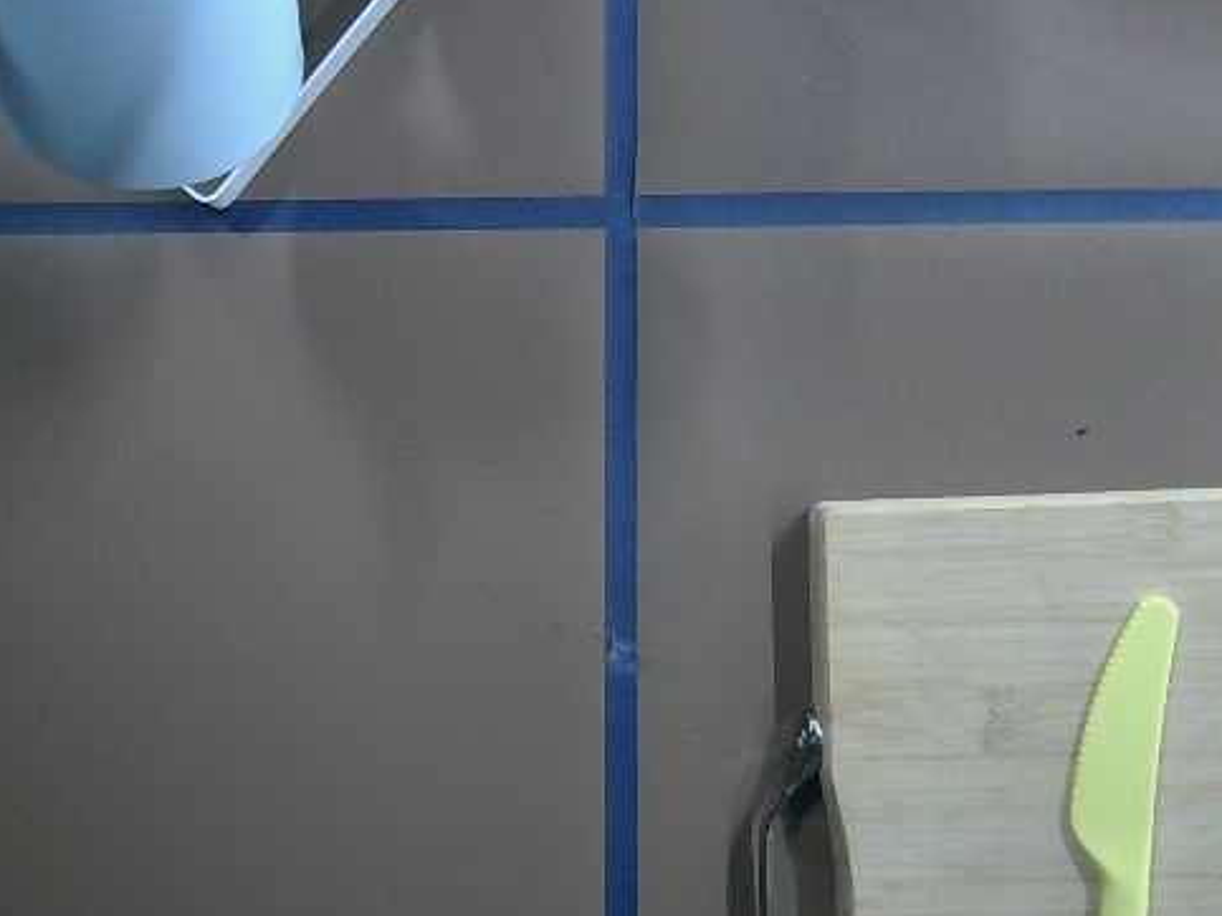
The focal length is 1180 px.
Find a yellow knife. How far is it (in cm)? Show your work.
Position in the image: (1117, 762)
Endpoints: (1070, 808), (1153, 814)
Size in pixels = √((1153 − 1070)² + (814 − 808)²) = 83 px
Physical size ≈ 2.3 cm
Distance = focal length × physical size / size in pixels = 1180 × 2.3 / 83 = 32.7 cm
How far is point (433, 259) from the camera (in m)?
0.35
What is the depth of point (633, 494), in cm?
35.2
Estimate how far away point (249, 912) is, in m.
0.36
